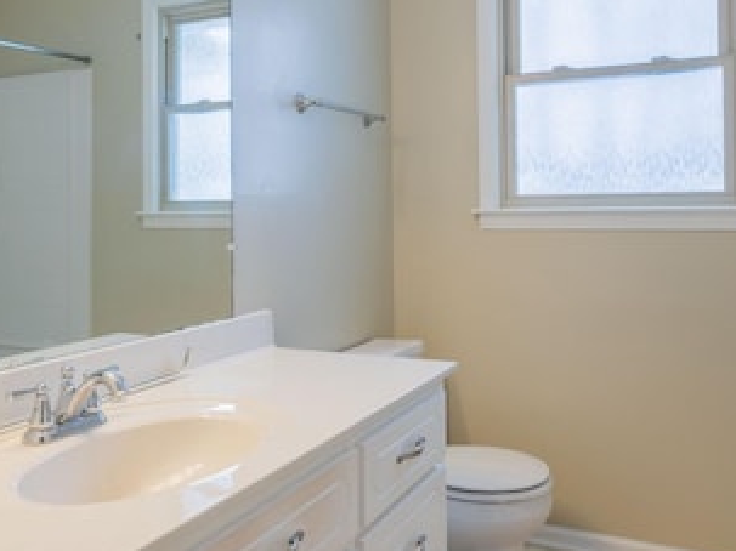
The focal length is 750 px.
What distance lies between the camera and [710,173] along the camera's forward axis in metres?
2.32

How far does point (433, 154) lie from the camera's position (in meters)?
2.67

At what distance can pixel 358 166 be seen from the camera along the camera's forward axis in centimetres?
250

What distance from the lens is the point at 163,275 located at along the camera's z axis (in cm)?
173

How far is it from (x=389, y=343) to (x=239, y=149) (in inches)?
37.2

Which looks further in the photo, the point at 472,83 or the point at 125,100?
the point at 472,83

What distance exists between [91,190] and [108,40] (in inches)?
12.9

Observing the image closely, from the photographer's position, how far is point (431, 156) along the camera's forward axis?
8.77ft

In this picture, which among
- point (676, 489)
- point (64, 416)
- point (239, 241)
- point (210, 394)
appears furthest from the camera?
point (676, 489)

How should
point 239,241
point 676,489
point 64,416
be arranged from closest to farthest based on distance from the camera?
point 64,416 < point 239,241 < point 676,489

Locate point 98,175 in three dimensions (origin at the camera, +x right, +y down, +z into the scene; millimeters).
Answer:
(-570, -214, 1578)

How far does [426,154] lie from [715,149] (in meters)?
0.95

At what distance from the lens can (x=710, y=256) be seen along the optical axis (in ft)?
7.52

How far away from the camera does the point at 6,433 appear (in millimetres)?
1290

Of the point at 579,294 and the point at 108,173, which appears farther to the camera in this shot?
the point at 579,294

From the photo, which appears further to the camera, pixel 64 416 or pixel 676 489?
pixel 676 489

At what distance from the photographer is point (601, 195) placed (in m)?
2.46

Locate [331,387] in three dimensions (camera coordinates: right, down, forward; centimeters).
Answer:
(-7, 22, 155)

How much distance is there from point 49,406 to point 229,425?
0.30 metres

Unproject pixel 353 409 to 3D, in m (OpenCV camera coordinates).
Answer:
(-0.03, 0.24, 1.40)

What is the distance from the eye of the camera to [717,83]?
7.50 ft

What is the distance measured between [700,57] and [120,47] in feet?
5.72

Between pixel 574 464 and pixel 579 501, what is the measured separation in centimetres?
12
